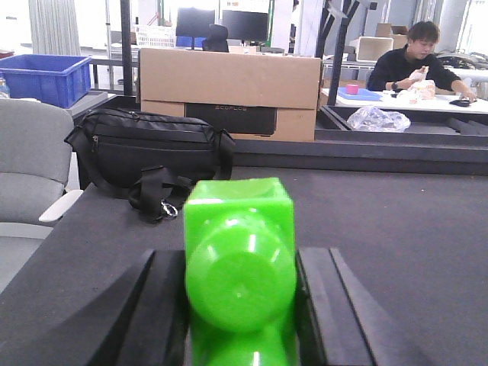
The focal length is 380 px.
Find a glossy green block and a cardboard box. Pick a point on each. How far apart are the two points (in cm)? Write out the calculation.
Glossy green block: pixel (238, 221), depth ≈ 8.9 cm
Cardboard box: pixel (229, 91), depth ≈ 93.7 cm
Difference across the image ≈ 19.9 cm
Depth difference = 93.7 − 8.9 = 84.8 cm
Straight-line distance = √(difference across the image² + depth difference²) = √(19.9² + 84.8²) = 87.1 cm
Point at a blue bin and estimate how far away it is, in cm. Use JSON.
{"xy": [42, 76], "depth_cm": 139.5}
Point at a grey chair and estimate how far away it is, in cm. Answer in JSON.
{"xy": [30, 163], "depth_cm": 117.3}
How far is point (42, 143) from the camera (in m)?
1.162
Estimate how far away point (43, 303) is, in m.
0.497
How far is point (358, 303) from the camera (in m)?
0.083
